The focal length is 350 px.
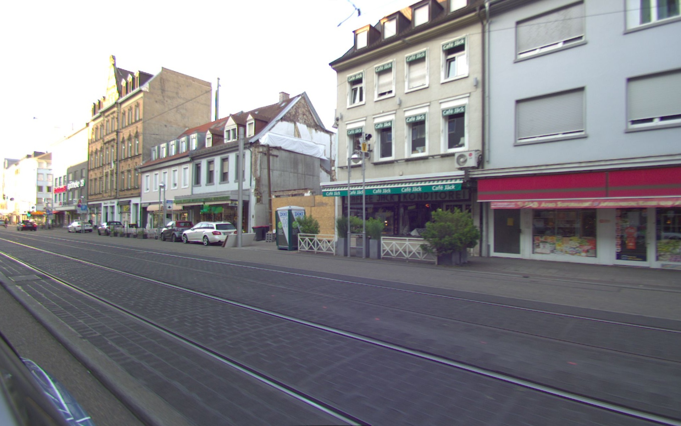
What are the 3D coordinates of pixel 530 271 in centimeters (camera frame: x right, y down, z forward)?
(624, 184, 1133)

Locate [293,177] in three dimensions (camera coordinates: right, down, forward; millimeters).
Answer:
(-3450, -2724, 29227)

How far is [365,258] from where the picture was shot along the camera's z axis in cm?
1486

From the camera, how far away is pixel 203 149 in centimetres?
3327

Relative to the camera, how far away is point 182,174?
1351 inches

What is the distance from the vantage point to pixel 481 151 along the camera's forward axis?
1550 cm

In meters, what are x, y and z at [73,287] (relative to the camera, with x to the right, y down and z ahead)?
(-5.57, 1.57, 7.55)

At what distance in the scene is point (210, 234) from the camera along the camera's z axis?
2207 centimetres

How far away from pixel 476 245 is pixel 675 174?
5.85 m

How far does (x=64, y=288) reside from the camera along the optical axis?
291 inches

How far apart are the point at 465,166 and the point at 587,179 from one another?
15.6 feet

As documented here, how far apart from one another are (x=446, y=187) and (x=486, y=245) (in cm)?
304

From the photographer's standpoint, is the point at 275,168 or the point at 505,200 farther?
the point at 275,168

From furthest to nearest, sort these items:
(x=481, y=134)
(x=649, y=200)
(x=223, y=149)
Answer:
(x=223, y=149) > (x=481, y=134) > (x=649, y=200)

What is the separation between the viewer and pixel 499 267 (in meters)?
12.1

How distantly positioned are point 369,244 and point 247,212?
15065 mm

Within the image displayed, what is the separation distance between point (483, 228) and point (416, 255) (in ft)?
10.0

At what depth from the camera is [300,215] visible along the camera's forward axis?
19.2 metres

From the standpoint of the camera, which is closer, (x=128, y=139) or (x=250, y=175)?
(x=250, y=175)

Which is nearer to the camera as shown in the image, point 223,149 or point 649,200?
point 649,200

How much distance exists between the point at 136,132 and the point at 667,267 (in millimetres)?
47571

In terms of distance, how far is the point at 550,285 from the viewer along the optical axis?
8811mm

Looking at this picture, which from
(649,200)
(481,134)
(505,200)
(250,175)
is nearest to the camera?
(649,200)
